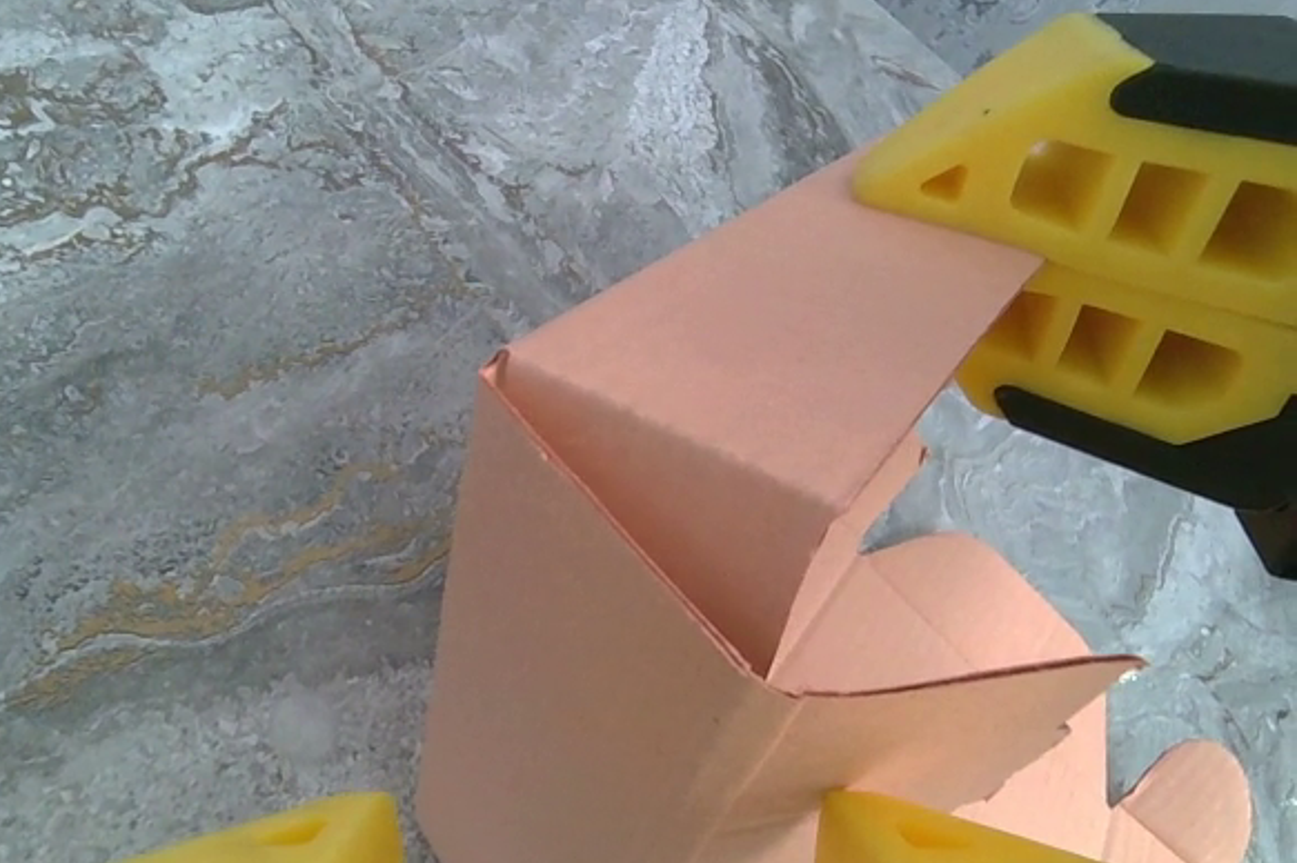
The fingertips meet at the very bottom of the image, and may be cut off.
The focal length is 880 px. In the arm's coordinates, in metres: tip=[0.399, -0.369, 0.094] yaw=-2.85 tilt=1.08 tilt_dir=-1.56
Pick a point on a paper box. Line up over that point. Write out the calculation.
Paper box: pixel (608, 712)
Going straight down, the gripper lands at: (608, 841)
Gap right in the picture ≈ -0.005 m
Gap up in the picture ≈ 0.010 m
Picture right, in the arm's axes = (cos(yaw), sin(yaw)) = (cos(-2.85), sin(-2.85)) = (-0.958, -0.287)
Picture up, in the arm's axes = (-sin(yaw), cos(yaw)) = (0.287, -0.958)
Move = gap right × picture right + gap up × picture up = -0.005 × (-0.958, -0.287) + 0.010 × (0.287, -0.958) = (0.008, -0.008) m
New position = tip + move = (0.399, -0.369) + (0.008, -0.008) = (0.407, -0.377) m
Length of the move = √(0.008² + (-0.008)²) = 0.011 m
Lined up before moving (within 0.02 m)? 0.011 < 0.02, so yes
